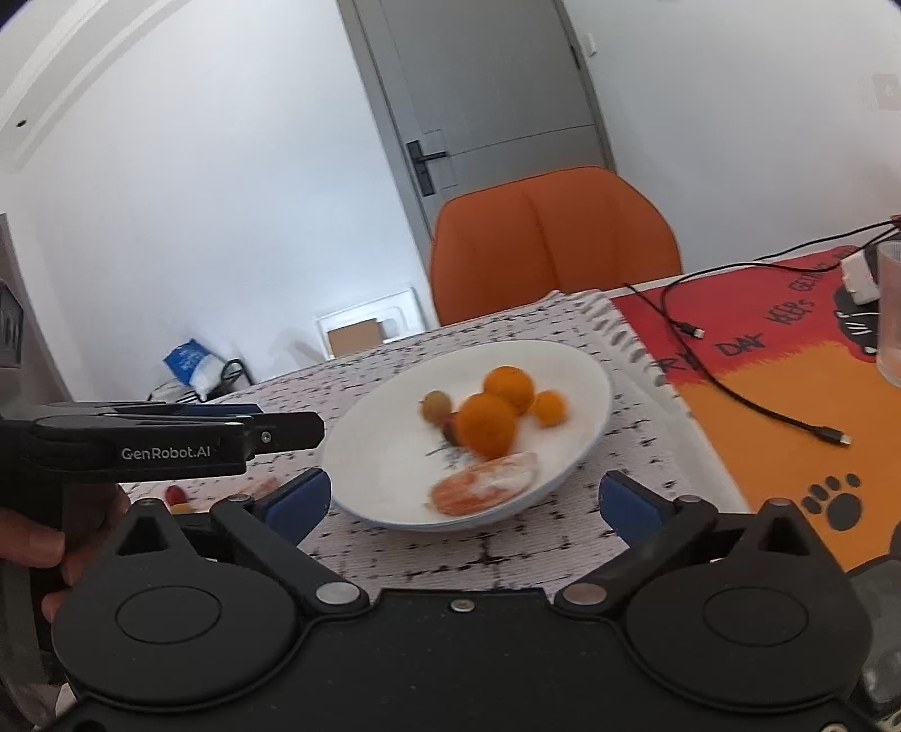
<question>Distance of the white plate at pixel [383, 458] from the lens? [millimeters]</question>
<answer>About 307 millimeters.</answer>
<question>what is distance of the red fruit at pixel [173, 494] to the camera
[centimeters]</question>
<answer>About 32.0 centimeters.</answer>
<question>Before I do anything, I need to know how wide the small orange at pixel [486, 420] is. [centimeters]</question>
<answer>About 4.1 centimeters.</answer>
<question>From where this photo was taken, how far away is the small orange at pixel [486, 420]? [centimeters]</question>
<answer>About 27.1 centimeters.</answer>
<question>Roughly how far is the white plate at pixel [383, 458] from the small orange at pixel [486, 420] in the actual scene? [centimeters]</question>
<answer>About 9.0 centimeters.</answer>
